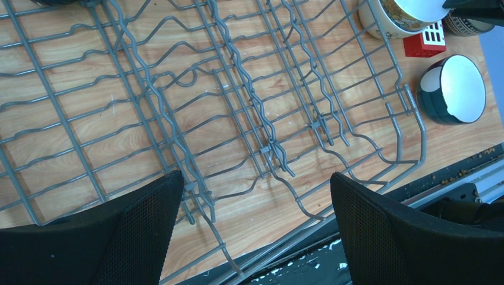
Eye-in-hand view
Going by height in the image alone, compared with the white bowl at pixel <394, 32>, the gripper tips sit lower.
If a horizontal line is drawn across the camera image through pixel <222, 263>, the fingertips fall above it.
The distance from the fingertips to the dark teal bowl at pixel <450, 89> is 40.6 centimeters.
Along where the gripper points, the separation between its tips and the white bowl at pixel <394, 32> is 29.3 centimeters.
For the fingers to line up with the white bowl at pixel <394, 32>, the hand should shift 20.1 centimeters to the right.
